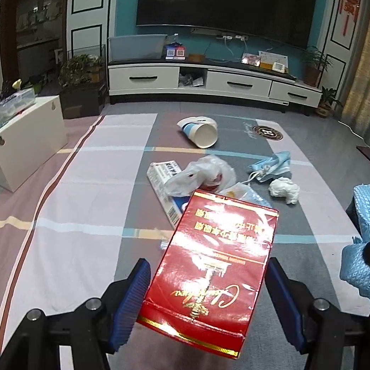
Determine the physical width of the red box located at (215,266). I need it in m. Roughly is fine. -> 0.05 m.
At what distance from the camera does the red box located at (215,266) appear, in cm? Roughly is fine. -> 11 cm.
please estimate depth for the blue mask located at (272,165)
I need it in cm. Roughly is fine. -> 36 cm.
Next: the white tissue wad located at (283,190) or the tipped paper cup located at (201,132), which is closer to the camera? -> The white tissue wad.
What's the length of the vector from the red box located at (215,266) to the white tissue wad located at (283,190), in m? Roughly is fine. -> 0.26 m.
